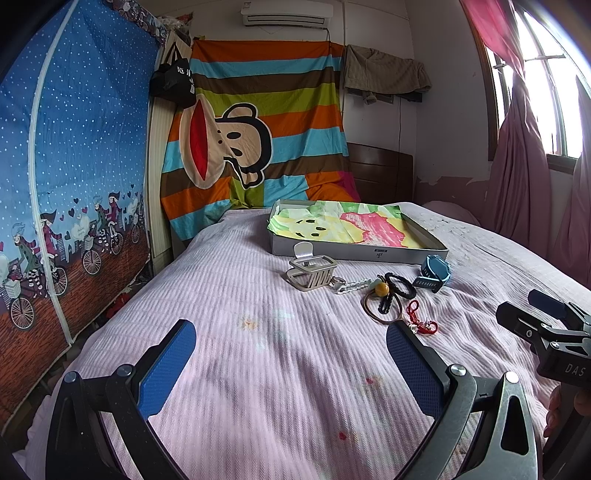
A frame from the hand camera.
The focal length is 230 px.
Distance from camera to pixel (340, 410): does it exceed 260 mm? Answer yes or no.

No.

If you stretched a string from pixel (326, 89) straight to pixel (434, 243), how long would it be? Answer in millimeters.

1619 mm.

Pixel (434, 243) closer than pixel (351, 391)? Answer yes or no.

No.

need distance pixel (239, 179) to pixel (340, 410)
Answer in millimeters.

1393 mm.

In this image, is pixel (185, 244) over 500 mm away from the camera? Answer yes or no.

Yes.

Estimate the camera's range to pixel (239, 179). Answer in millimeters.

1335 mm.

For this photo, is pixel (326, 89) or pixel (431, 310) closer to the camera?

Pixel (431, 310).

